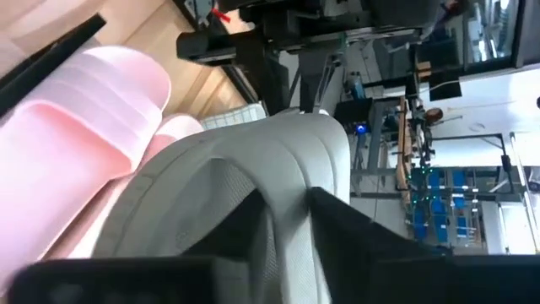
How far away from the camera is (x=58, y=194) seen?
22.6cm

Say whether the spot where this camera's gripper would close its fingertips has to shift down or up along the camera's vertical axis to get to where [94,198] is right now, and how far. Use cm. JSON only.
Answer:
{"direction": "down", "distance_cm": 2.6}

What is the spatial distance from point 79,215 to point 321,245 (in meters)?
0.242

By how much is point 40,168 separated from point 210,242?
0.742 ft

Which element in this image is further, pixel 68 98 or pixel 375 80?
pixel 375 80

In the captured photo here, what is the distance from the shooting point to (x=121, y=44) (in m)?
0.455

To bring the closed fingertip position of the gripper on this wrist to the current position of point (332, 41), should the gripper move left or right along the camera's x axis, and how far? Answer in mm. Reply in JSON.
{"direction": "right", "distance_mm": 35}

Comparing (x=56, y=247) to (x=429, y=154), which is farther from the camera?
(x=429, y=154)

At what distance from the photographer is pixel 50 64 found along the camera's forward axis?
22.0cm

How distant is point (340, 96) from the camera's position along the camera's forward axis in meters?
4.015

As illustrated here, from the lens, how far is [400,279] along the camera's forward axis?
0.151 feet

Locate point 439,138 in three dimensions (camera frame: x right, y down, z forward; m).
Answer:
(2.493, -0.174, 3.977)

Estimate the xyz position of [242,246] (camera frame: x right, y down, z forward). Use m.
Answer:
(-0.006, 0.022, 0.063)

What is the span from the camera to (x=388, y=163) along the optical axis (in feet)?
11.217

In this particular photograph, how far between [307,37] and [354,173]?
11.319 ft

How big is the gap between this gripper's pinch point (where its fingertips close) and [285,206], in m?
0.011

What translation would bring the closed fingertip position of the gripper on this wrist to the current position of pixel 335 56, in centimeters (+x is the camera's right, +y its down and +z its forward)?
(3.9, -8.8, 9.4)

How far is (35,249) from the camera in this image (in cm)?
20.9

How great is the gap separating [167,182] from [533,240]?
6.066 m

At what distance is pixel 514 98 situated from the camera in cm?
427.6

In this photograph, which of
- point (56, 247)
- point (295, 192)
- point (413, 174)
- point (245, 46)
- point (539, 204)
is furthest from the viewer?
point (539, 204)

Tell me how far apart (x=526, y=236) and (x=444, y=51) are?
3173mm

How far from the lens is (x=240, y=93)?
2.347 ft

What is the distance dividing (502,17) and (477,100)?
48.52 inches

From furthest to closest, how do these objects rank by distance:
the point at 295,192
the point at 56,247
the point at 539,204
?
the point at 539,204 → the point at 56,247 → the point at 295,192

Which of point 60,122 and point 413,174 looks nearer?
point 60,122

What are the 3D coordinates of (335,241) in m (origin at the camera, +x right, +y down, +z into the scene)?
(0.019, 0.025, 0.076)
